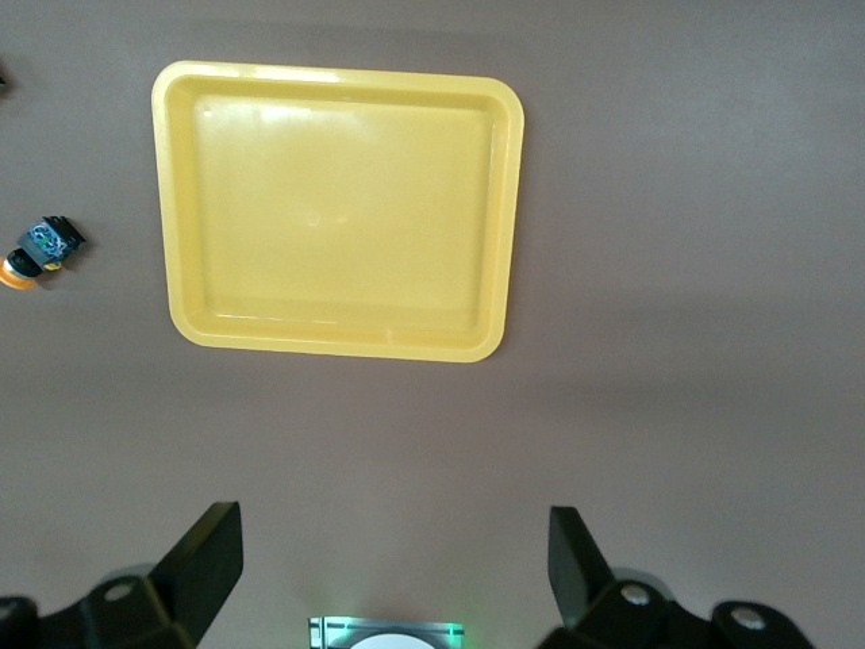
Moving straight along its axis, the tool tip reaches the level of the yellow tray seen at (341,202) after 0.366 m.
